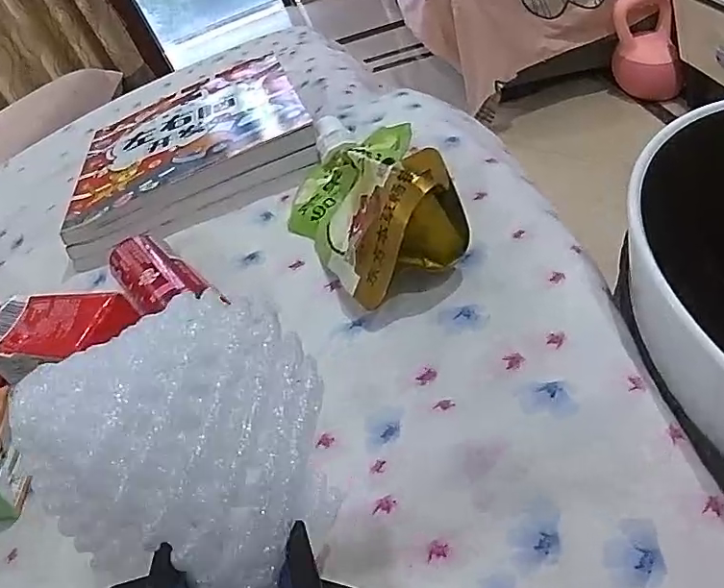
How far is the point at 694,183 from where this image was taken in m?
0.22

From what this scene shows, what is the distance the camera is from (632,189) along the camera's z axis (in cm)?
19.0

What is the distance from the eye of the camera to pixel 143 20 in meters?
2.07

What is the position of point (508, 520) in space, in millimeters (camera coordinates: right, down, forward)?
(41, 58, 147)

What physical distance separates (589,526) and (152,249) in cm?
21.6

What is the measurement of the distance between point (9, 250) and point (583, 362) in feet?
1.34

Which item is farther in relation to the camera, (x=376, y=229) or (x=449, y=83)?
(x=449, y=83)

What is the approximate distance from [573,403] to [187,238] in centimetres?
22.2

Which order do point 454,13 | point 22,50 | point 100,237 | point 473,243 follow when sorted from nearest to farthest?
point 473,243 → point 100,237 → point 454,13 → point 22,50

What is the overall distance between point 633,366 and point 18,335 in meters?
0.22

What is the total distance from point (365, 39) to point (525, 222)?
7.264ft

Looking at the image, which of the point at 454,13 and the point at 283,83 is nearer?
the point at 283,83

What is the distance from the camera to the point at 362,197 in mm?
234

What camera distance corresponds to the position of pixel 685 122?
0.21 metres

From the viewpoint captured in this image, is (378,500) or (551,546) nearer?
(551,546)

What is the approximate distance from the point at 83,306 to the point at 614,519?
19.4 cm

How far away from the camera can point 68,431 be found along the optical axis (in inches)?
4.42

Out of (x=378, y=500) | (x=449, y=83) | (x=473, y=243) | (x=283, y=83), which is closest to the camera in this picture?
(x=378, y=500)

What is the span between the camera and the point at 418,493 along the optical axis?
0.16m

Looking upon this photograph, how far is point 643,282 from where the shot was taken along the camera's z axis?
0.542 ft

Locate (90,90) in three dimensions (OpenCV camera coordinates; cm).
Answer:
(-85.0, -70.5, 173.7)

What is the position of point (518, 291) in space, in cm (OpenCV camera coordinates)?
(5.6, -0.2, 20.6)

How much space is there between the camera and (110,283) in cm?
30.1
